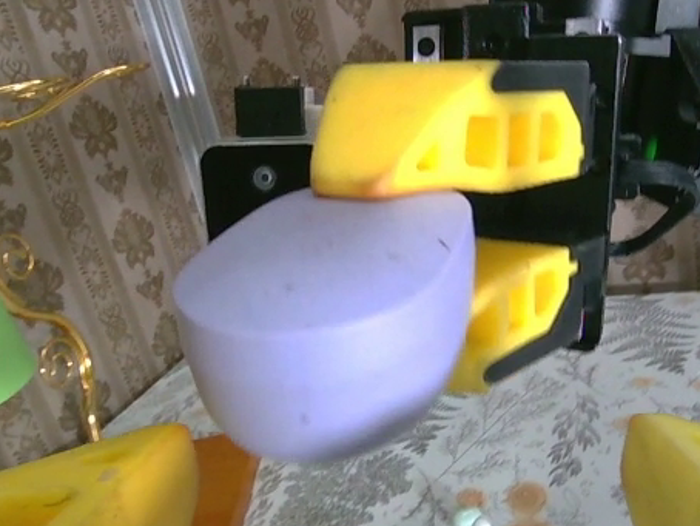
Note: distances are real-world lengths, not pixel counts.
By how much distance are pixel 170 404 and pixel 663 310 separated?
1.724 feet

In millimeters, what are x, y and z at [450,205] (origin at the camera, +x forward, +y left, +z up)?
(100, -17, 10)

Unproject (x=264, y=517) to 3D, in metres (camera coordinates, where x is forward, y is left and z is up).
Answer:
(0.467, 0.063, -0.191)

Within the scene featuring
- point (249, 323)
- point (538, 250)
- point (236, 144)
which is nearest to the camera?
point (249, 323)

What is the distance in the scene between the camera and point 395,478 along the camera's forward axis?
468mm

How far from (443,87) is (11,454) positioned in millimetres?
616

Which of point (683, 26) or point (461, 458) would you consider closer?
point (683, 26)

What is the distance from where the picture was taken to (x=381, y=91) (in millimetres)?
106

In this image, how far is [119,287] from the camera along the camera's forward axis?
711mm

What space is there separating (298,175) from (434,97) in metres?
0.096

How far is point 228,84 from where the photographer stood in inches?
31.05

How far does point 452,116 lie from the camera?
103 mm

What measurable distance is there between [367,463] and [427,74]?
17.11 inches

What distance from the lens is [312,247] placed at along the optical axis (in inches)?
3.58

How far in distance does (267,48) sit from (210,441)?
0.471 metres

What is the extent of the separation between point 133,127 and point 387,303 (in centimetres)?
73.4

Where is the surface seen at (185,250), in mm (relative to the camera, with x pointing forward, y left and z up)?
(814, 216, 17)

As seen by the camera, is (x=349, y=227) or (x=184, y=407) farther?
(x=184, y=407)

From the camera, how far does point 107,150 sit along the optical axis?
70.5cm

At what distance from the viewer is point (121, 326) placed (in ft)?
2.321

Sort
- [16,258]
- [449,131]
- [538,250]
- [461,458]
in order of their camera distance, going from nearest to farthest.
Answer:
[449,131] → [538,250] → [461,458] → [16,258]

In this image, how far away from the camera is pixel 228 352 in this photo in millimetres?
80

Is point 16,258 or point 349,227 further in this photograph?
point 16,258
